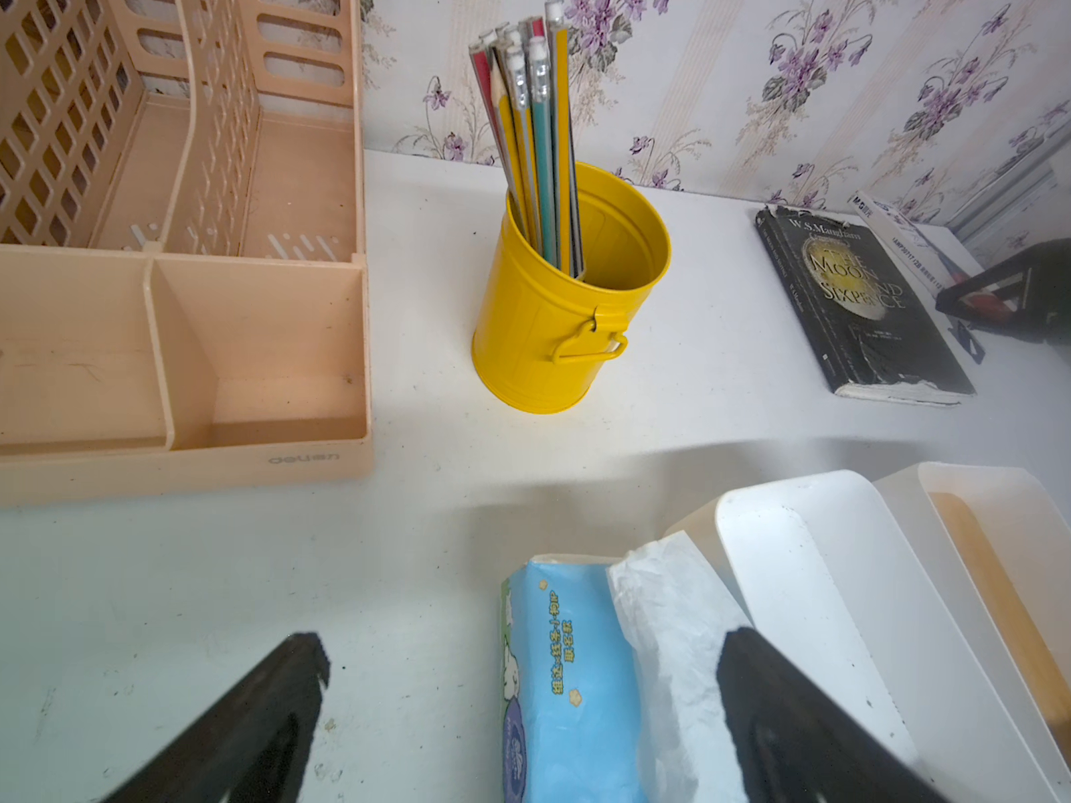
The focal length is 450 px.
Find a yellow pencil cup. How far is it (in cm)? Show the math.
Location: (553, 322)
Edge pixels: (494, 256), (628, 324)
Size in the image = sqrt((628 - 494)**2 + (324 - 256)**2) = 150 px
Actual size ~ 7.9 cm
Depth = focal length * actual size / size in the image = 450 * 7.9 / 150 = 23.7 cm
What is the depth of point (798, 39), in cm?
43.4
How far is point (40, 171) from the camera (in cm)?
23.7
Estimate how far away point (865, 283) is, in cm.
46.4
